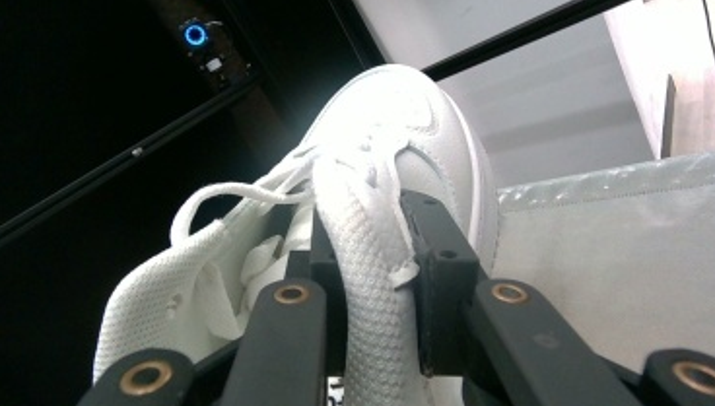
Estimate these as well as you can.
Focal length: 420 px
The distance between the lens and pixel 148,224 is 1121 millimetres.
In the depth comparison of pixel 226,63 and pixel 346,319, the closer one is pixel 346,319.
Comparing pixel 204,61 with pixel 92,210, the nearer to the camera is pixel 92,210.
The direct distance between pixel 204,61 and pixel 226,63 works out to 66 millimetres.
